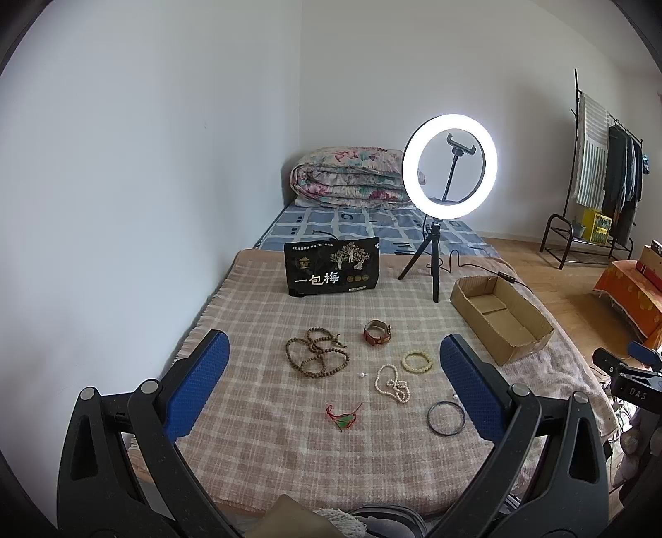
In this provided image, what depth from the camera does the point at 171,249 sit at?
1.477ft

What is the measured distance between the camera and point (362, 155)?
127.8cm

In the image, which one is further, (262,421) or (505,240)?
(505,240)

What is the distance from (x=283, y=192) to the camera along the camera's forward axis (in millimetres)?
1376

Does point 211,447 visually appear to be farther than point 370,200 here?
No

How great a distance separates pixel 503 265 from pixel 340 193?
0.904 meters

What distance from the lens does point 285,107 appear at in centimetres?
119.6

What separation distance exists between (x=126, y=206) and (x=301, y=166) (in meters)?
1.062

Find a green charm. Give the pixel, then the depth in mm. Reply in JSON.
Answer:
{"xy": [344, 417], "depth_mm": 352}

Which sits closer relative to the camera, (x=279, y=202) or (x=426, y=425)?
(x=426, y=425)

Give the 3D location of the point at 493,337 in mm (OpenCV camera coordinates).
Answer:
(332, 156, 429)

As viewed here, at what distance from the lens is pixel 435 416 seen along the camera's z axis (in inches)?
13.33

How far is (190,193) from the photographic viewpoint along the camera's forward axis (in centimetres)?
50.2

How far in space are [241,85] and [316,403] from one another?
889 mm

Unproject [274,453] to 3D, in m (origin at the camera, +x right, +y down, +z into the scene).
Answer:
(-0.084, 0.282, 0.289)

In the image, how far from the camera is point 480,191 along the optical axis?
0.541 m

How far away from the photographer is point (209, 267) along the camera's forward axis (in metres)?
0.623

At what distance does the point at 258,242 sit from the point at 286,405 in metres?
0.723
